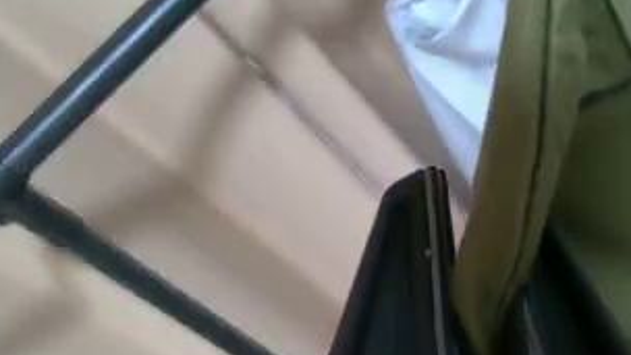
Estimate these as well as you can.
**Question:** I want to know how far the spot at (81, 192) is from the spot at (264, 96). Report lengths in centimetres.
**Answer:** 18.2

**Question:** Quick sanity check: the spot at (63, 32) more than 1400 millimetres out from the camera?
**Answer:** nope

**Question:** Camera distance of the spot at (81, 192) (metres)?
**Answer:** 0.639

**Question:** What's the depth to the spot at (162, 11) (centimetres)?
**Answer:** 41.3

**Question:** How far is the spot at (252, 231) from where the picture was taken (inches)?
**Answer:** 29.9

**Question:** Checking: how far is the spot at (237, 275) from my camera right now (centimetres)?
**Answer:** 75.3

